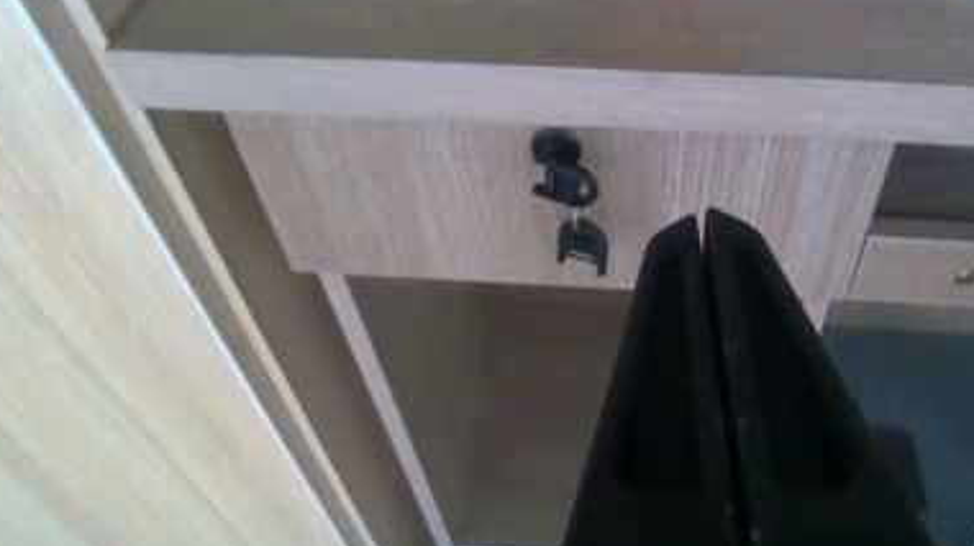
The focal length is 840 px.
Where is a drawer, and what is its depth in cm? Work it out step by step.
Pixel: (398, 198)
Edges: (259, 191), (868, 221)
Apparent span = √((868 - 259)² + (221 - 191)²) = 610 px
Real span ≈ 29.0 cm
Distance = focal length · real span / apparent span = 840 · 29.0 / 610 = 39.9 cm
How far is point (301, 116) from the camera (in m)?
0.364
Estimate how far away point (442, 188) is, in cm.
39.3
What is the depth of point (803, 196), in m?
0.384
